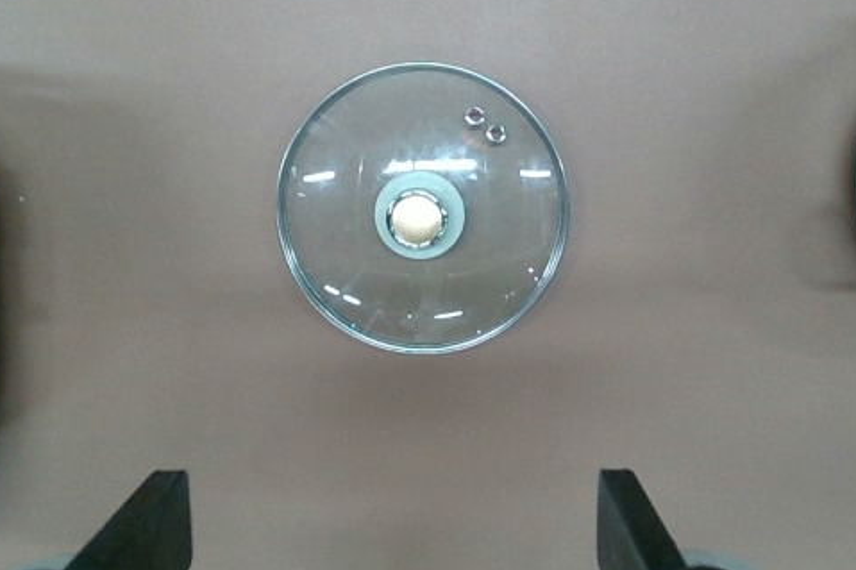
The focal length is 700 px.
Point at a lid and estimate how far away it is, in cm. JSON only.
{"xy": [424, 197], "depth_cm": 52.6}
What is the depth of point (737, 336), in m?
0.572
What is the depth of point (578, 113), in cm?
55.2
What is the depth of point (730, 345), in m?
0.573
